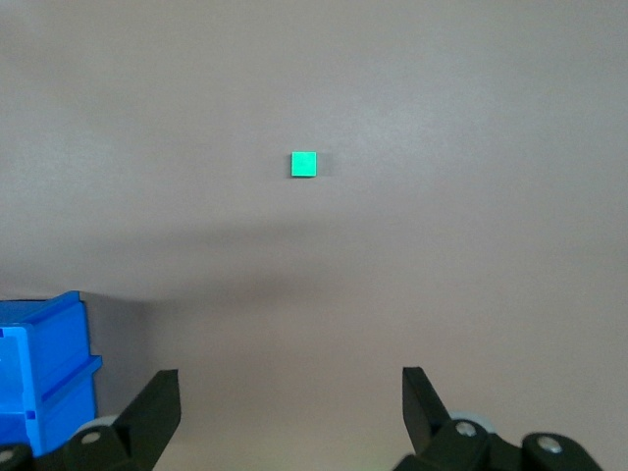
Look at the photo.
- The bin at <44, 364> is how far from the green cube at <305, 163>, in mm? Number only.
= 475
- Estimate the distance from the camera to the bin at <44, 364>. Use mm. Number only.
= 539
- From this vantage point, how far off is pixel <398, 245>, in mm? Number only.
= 603
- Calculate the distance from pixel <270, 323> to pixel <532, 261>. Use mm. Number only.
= 435
